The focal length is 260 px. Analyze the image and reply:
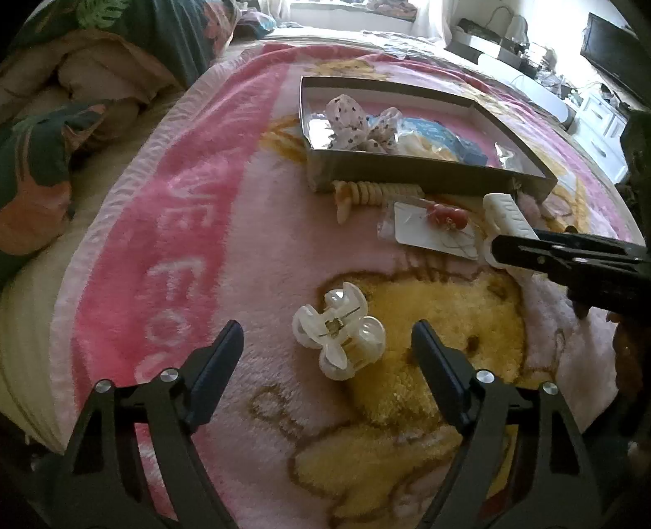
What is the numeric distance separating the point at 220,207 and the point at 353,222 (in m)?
0.105

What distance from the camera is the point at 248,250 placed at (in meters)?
0.165

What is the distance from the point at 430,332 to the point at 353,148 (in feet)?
0.560

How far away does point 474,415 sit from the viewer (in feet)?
0.181

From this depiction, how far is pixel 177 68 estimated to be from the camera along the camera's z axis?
10.19 inches

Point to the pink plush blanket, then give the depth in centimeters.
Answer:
[194, 228], 17.3 centimeters

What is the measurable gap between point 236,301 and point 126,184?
0.641 ft

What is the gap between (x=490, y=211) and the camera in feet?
0.547

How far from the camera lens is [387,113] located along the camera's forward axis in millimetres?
231

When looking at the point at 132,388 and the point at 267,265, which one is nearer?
the point at 132,388

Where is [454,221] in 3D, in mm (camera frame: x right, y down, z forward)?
(95, -32, 169)

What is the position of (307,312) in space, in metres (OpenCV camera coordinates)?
(-0.008, 0.023, 0.118)

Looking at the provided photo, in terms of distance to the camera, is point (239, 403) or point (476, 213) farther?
point (476, 213)

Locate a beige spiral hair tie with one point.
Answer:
[368,193]

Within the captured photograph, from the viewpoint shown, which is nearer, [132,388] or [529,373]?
[132,388]

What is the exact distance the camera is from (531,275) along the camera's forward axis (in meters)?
0.158

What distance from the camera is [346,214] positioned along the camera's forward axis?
184 millimetres

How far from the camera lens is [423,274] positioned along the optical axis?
159 mm

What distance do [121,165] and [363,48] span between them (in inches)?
36.70
